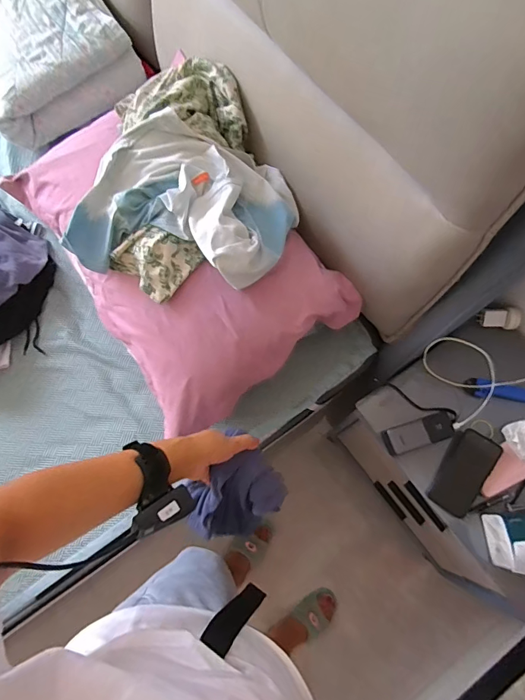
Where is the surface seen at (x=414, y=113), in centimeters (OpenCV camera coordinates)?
(20.2, -31.3, 54.2)

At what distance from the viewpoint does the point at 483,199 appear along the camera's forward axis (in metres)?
0.55

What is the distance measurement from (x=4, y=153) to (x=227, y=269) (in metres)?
0.98

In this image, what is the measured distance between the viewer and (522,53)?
1.391ft

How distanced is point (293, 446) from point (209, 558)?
1220mm

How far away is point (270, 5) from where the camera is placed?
647 mm

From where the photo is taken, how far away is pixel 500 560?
749mm

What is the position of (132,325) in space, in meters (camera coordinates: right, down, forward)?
(-0.240, -0.045, 0.751)

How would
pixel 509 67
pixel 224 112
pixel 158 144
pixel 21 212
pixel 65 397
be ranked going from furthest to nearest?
pixel 21 212
pixel 65 397
pixel 224 112
pixel 158 144
pixel 509 67

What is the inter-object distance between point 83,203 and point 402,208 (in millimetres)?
545

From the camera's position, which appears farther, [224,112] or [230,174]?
[224,112]

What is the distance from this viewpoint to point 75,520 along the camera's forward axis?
408 millimetres

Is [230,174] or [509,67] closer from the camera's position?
[509,67]

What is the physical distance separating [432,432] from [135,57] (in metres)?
1.20

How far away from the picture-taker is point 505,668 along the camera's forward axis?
1105mm

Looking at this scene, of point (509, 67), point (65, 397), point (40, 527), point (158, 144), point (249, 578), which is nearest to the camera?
point (40, 527)

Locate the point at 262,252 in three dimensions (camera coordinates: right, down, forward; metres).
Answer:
(0.000, -0.162, 0.680)

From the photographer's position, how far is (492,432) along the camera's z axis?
85.0 centimetres

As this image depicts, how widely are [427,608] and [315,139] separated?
1.50m

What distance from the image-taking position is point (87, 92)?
42.94 inches

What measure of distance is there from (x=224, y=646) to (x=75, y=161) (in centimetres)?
83.2

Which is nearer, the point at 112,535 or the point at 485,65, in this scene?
the point at 485,65

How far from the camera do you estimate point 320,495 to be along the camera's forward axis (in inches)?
54.96
